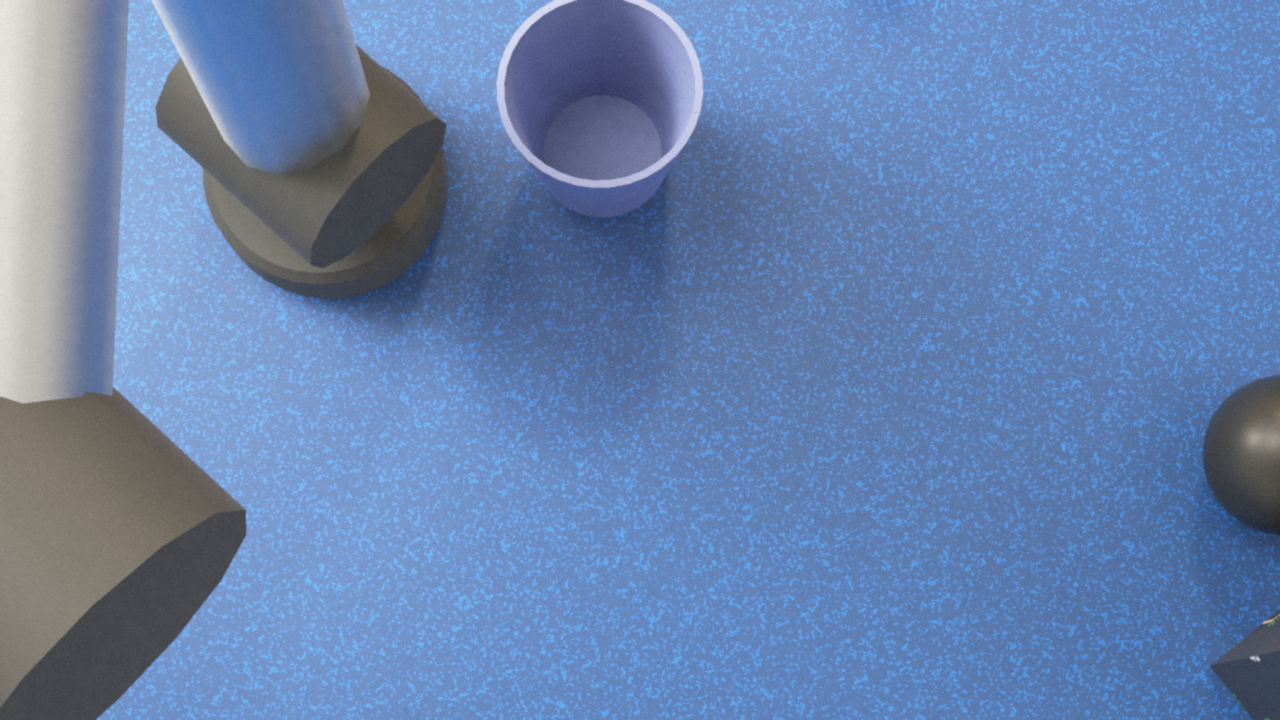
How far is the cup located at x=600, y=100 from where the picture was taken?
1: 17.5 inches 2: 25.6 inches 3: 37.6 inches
3
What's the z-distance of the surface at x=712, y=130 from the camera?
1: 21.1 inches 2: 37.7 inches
2
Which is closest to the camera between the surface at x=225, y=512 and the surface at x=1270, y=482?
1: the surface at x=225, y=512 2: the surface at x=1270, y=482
1
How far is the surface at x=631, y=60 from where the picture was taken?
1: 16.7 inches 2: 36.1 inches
2
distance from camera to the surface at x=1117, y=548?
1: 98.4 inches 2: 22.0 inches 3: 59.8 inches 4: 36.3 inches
4
